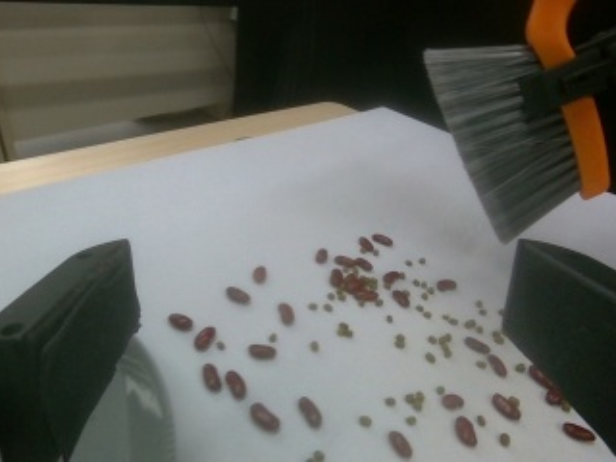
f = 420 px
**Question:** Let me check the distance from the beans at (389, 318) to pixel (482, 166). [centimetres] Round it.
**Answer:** ~11 cm

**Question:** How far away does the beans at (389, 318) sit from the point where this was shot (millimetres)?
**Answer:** ~270 mm

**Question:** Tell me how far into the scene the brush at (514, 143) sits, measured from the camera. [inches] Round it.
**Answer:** ~10 in

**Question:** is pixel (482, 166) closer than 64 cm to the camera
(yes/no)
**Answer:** Yes

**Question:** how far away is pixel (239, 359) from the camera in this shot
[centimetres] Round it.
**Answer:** ~23 cm

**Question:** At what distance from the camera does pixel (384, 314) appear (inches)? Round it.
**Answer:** ~11 in

